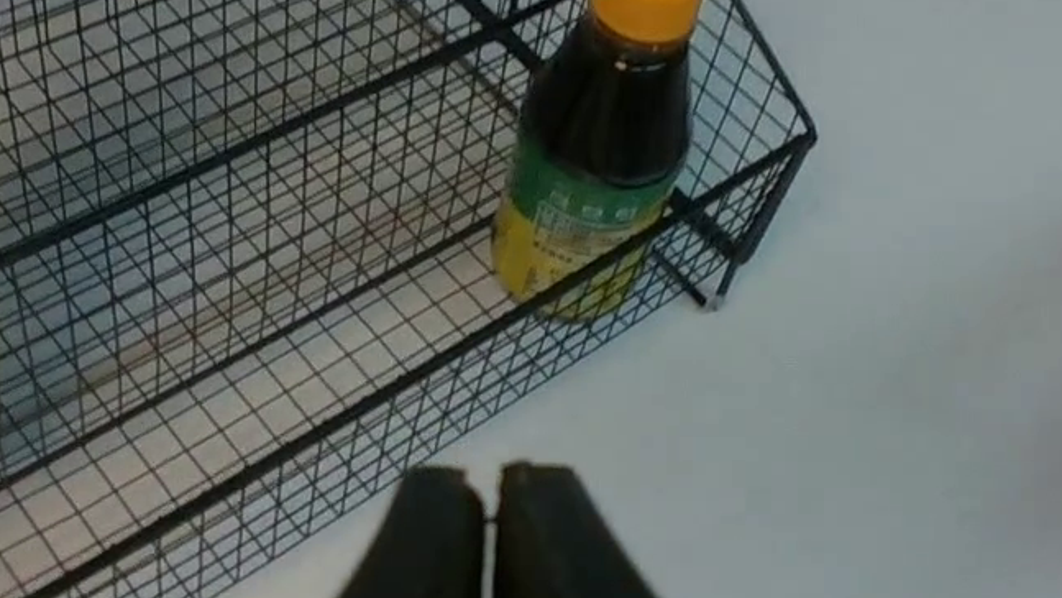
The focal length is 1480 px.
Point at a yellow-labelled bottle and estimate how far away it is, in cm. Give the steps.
Pixel: (606, 109)
Edges: (537, 76), (689, 112)
Apparent span = √((689 - 537)² + (112 - 76)²) = 156 px
True span ≈ 4.9 cm
Depth = focal length · true span / apparent span = 1480 · 4.9 / 156 = 46.5 cm
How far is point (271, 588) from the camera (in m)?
0.491
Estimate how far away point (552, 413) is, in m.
0.541
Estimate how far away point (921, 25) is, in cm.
70.3
